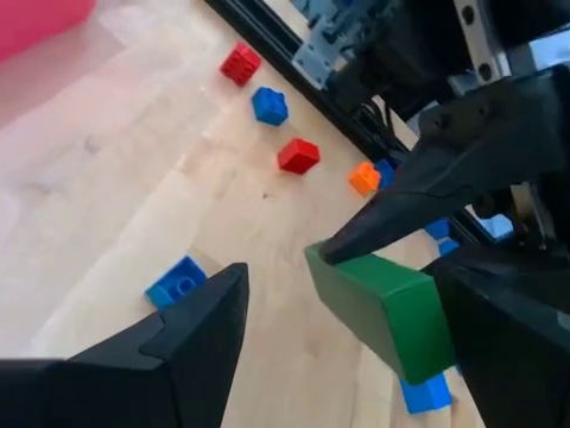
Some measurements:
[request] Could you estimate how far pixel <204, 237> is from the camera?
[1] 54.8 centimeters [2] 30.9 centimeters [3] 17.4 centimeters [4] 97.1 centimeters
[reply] 2
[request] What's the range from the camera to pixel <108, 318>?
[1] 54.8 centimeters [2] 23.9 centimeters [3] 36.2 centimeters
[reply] 2
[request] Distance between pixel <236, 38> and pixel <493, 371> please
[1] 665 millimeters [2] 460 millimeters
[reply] 2
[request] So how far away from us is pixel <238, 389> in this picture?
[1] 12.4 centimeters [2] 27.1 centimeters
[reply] 2
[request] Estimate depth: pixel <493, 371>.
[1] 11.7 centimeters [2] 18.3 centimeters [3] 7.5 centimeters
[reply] 3
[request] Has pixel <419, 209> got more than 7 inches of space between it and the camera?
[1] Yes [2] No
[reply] 2
